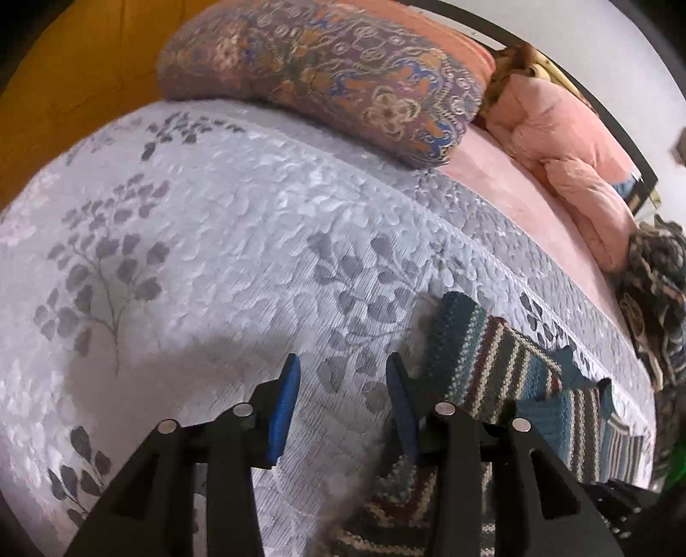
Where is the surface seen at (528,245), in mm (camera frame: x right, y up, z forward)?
(300, 76, 346)

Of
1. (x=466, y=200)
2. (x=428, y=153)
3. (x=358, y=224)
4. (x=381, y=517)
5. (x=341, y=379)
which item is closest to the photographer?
(x=381, y=517)

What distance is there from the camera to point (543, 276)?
31.4cm

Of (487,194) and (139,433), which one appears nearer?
(139,433)

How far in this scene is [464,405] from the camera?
0.514 feet

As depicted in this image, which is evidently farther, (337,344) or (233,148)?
(233,148)

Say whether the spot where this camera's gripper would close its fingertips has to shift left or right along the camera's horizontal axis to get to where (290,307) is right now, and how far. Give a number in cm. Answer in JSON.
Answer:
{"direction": "left", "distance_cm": 3.7}

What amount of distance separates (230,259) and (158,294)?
6.4 cm

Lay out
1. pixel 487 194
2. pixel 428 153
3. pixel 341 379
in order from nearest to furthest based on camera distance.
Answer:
pixel 341 379 → pixel 428 153 → pixel 487 194

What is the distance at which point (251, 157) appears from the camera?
26.3 centimetres

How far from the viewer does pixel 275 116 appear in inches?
13.02

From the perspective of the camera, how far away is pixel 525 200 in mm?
464

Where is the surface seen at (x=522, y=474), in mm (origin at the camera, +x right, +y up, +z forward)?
(47, -48, 44)

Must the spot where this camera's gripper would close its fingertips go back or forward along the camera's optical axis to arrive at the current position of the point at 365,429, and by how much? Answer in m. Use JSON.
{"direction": "forward", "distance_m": 0.024}

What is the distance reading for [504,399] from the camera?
16.9 cm

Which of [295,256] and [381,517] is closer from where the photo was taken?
[381,517]

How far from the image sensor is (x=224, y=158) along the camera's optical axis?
25.2 centimetres

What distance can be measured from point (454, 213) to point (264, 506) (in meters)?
0.358

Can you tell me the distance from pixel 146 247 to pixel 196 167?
0.117 metres

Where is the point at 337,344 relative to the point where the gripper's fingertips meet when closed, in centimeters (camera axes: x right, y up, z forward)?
(-0.3, -0.2, 5.2)

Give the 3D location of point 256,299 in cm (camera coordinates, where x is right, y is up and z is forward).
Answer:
(-6.2, -0.5, 18.3)

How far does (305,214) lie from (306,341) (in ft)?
0.405

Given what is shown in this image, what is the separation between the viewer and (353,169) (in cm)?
29.7

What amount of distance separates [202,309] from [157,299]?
0.038m

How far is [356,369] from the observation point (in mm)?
176

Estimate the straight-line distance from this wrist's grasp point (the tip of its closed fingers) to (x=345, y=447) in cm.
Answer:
6.4

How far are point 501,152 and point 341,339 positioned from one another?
2.669 feet
